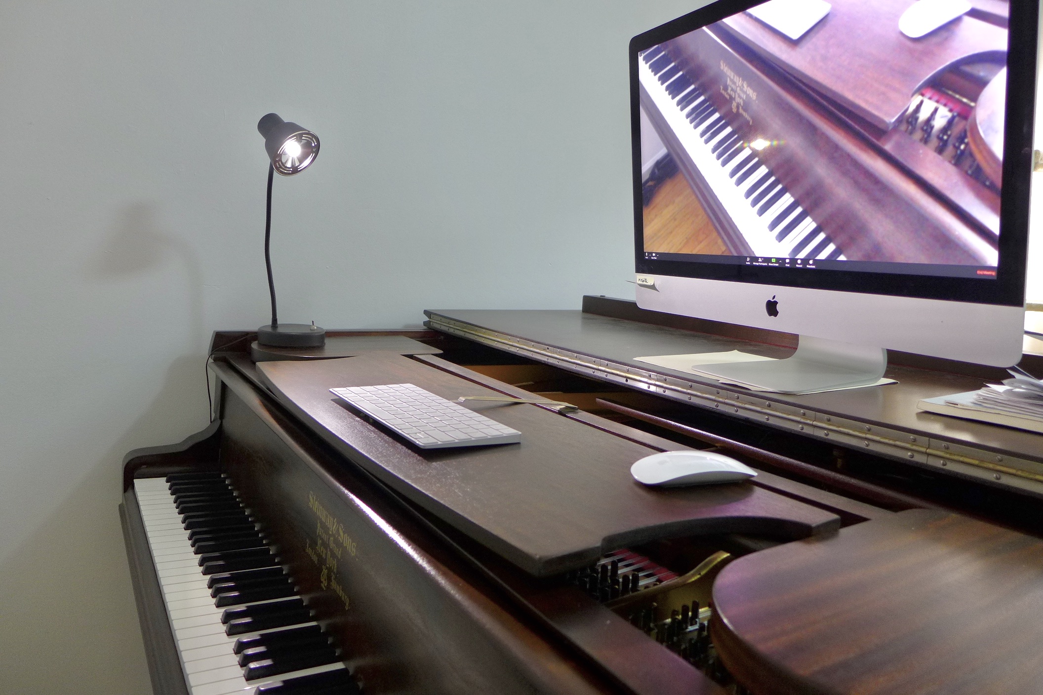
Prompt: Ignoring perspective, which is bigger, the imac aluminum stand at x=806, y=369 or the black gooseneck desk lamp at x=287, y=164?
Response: The black gooseneck desk lamp

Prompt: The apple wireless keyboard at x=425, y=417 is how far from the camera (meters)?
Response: 1.13 m

